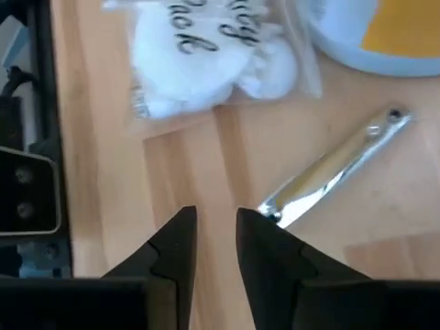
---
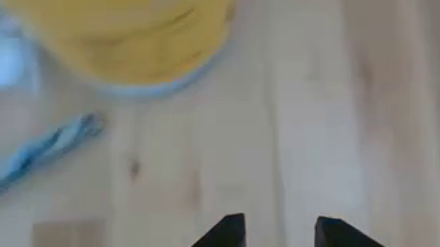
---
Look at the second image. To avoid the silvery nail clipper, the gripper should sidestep right.
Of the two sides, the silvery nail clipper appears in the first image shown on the right.
